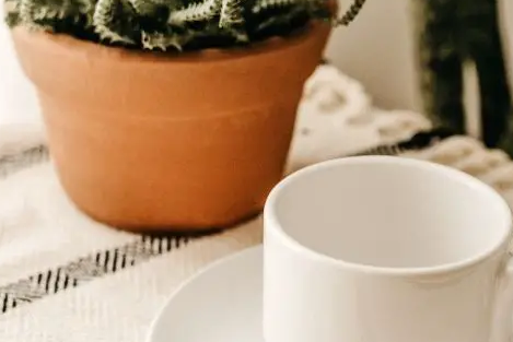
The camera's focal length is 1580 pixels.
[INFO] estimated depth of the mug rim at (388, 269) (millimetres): 516
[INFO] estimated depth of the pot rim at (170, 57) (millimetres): 633
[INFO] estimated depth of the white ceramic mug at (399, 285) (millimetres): 515
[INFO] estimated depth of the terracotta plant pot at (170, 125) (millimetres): 646
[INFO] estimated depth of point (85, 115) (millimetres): 652
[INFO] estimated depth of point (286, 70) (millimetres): 656
